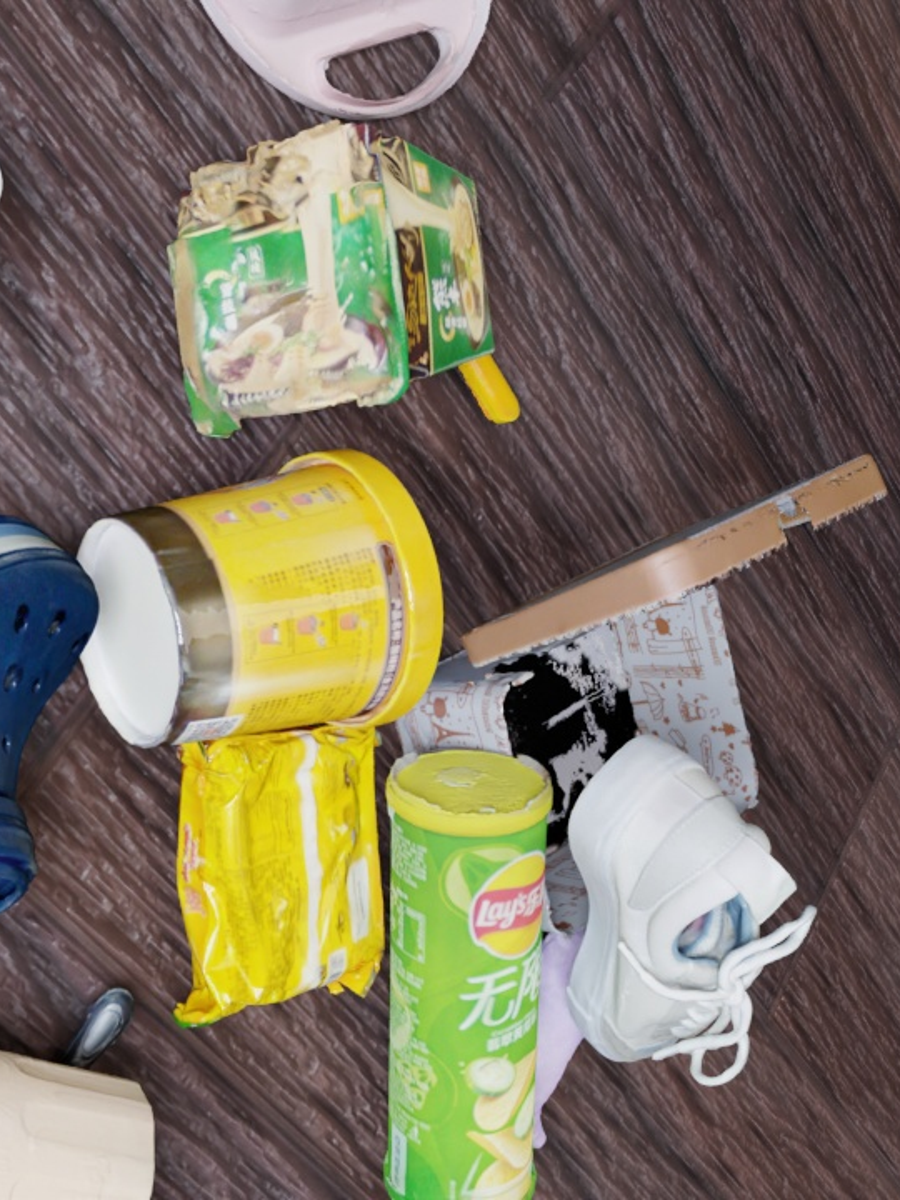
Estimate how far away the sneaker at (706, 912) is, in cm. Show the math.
Edge pixels: (690, 756), (693, 1078)
Real size parallel to the image plane: about 14.4 cm
Size in pixels = sqrt((693 - 690)^2 + (1078 - 756)^2) = 322 px
Focal length: about 1530 px
Depth = focal length * real size / size in pixels = 1530 * 14.4 / 322 = 68.4 cm
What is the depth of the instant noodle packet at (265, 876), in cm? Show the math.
Edge pixels: (278, 732), (278, 1003)
Real size parallel to the image plane: about 11.9 cm
Size in pixels = 1003 - 732 = 271 px
Depth = focal length * real size / size in pixels = 1530 * 11.9 / 271 = 67.2 cm
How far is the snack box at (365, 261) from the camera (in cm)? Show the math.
Edge pixels: (170, 280), (484, 280)
Real size parallel to the image plane: about 13.7 cm
Size in pixels = 484 - 170 = 314 px
Depth = focal length * real size / size in pixels = 1530 * 13.7 / 314 = 66.8 cm
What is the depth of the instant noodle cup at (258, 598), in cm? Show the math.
Edge pixels: (79, 561), (438, 563)
Real size parallel to the image plane: about 14.7 cm
Size in pixels = sqrt((438 - 79)^2 + (563 - 561)^2) = 359 px
Depth = focal length * real size / size in pixels = 1530 * 14.7 / 359 = 62.6 cm
